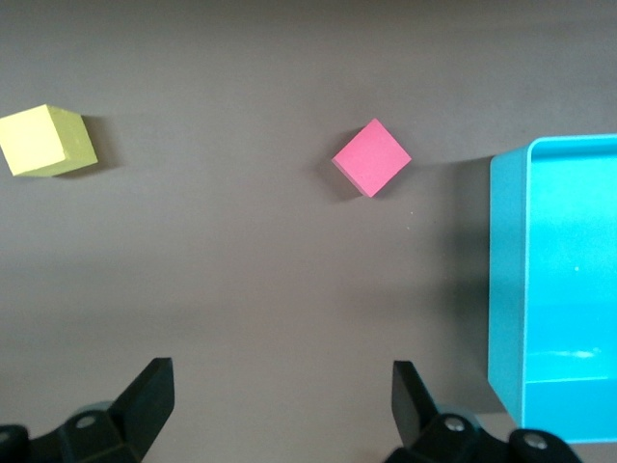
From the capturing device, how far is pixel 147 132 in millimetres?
453

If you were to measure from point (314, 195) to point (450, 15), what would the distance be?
10.36 inches

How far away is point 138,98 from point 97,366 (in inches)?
13.83

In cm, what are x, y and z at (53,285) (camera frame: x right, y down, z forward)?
(-33.4, 6.9, 48.0)

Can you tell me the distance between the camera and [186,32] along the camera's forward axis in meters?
0.437

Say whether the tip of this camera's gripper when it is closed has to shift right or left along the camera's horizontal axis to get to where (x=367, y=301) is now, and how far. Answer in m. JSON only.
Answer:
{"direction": "right", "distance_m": 0.084}

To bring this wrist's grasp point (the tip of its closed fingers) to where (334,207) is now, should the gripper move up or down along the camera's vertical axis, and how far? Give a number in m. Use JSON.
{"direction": "up", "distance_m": 0.091}

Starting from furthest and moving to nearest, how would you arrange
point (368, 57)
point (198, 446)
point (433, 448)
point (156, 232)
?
point (198, 446) > point (156, 232) > point (368, 57) > point (433, 448)

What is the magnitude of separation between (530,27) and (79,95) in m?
0.544

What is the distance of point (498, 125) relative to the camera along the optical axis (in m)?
0.450

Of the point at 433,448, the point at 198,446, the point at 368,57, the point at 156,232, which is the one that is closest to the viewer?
the point at 433,448

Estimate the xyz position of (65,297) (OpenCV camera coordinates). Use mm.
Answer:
(-320, 84, 482)

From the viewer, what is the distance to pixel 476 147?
453 mm

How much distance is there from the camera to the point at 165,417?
0.468ft

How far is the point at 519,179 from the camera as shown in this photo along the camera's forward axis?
0.378 metres

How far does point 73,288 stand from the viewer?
0.480 meters

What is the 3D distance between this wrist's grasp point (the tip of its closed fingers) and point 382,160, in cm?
29.2

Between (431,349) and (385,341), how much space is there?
6.2cm

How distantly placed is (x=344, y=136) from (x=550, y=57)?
0.261m

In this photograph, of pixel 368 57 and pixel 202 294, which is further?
pixel 202 294

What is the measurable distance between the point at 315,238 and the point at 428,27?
0.284 m

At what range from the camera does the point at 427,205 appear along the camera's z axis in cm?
46.3

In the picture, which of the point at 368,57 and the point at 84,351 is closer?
the point at 368,57

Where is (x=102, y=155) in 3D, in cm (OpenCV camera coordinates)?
(-25.7, -9.5, 45.7)

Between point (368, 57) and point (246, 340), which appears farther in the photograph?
point (246, 340)

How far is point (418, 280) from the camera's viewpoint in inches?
18.75

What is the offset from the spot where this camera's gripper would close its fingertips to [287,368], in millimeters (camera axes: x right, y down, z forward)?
(-20, 120, 329)
